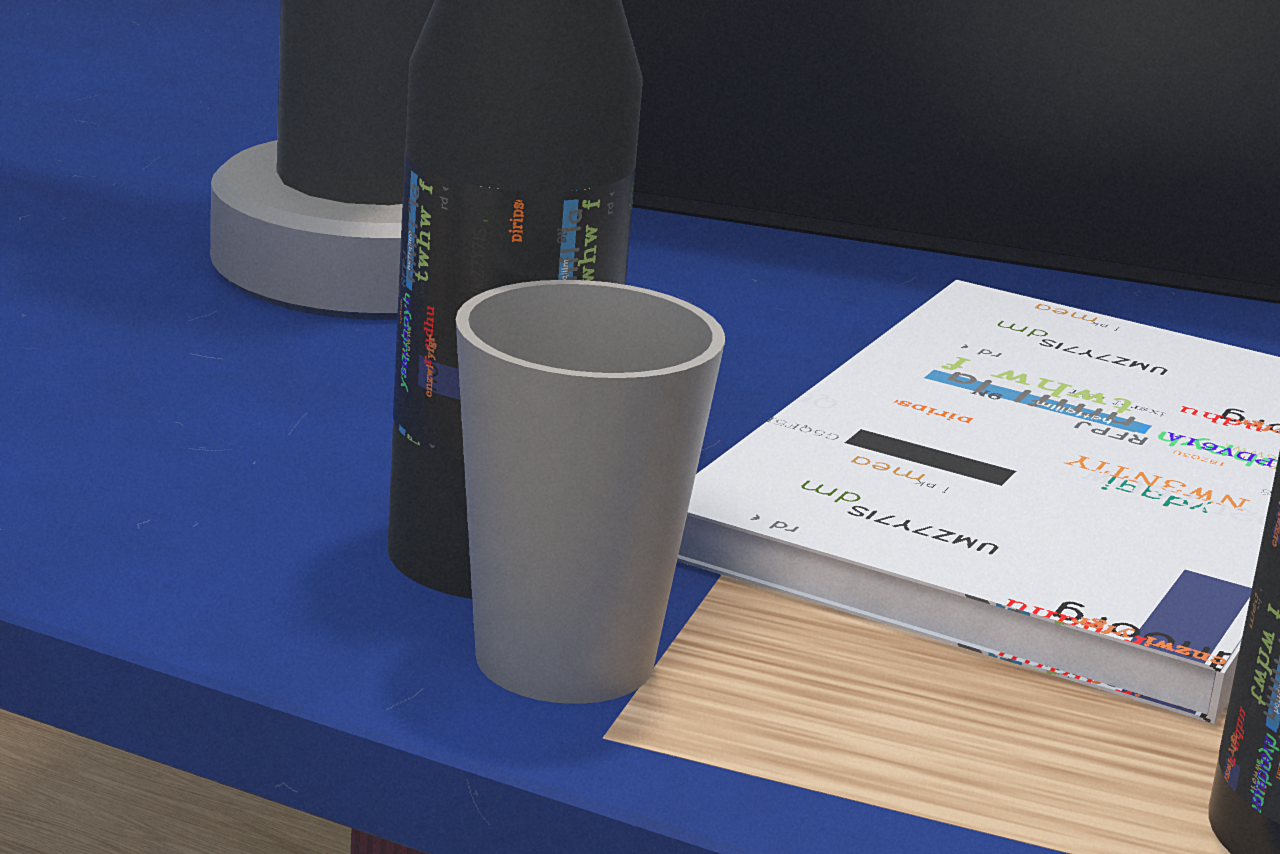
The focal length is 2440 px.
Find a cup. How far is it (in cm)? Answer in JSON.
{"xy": [578, 476], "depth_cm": 57.2}
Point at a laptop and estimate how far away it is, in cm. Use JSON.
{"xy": [977, 129], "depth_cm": 91.6}
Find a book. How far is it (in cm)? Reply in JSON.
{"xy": [1018, 493], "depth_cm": 70.6}
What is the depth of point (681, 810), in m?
0.563
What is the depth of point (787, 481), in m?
0.700
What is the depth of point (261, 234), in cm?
83.0
